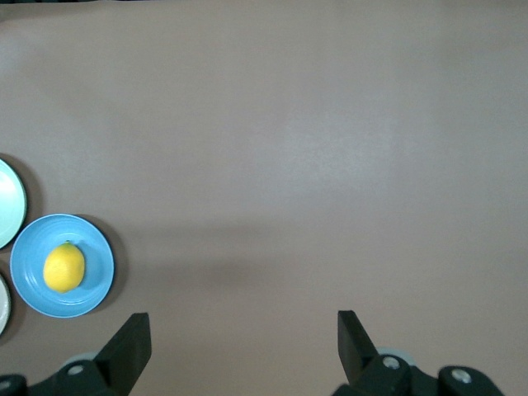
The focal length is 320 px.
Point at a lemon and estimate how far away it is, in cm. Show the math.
Location: (63, 272)
Edge pixels: (49, 254), (79, 284)
Size in the image = √((79 − 49)² + (284 − 254)²) = 42 px
Actual size ≈ 7.6 cm
Distance = focal length × actual size ÷ size in the image = 320 × 7.6 ÷ 42 = 57.9 cm
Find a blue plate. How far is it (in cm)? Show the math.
Location: (52, 230)
Edge pixels: (62, 214), (62, 317)
Size in the image = 317 − 214 = 103 px
Actual size ≈ 19.9 cm
Distance = focal length × actual size ÷ size in the image = 320 × 19.9 ÷ 103 = 61.8 cm
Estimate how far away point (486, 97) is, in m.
0.58
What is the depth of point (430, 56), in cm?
57.7
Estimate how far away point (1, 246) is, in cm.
61.4
